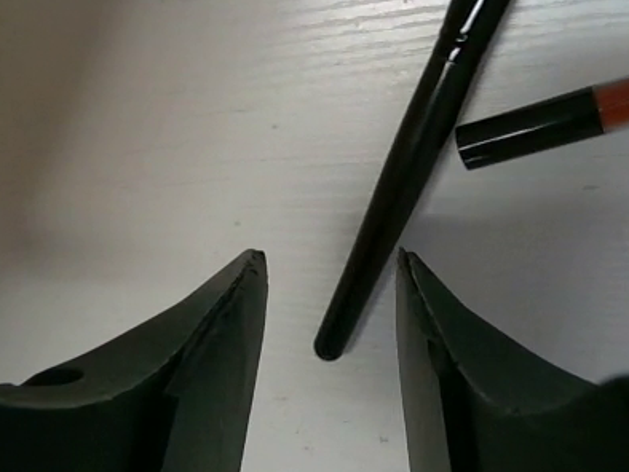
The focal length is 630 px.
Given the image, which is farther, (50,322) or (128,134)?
(50,322)

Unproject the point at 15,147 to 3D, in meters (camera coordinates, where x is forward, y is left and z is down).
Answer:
(0.245, 0.115, -0.034)

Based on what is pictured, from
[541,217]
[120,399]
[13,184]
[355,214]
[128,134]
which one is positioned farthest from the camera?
[13,184]

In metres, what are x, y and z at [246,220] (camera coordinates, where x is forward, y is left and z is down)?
(0.218, 0.023, -0.005)

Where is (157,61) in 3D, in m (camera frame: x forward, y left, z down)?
(0.212, 0.053, -0.059)

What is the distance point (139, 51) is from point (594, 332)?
173mm

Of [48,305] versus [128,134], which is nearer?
[128,134]

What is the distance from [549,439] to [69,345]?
0.253 meters

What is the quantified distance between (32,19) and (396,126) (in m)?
0.138

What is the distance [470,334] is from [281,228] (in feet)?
0.410

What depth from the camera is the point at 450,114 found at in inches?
6.89

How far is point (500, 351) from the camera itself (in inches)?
3.46

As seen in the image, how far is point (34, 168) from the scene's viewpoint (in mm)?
245

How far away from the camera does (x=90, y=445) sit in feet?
0.179

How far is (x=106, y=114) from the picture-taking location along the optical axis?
8.88 inches

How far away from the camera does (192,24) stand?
203 mm

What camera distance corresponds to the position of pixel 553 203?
0.179 metres

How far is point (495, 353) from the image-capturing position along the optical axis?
0.087 meters

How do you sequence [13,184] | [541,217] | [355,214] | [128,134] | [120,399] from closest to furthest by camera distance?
[120,399] < [541,217] < [355,214] < [128,134] < [13,184]

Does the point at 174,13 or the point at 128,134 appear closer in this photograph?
the point at 174,13

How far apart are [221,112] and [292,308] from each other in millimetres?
72

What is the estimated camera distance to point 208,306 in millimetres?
108

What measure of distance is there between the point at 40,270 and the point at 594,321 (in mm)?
209
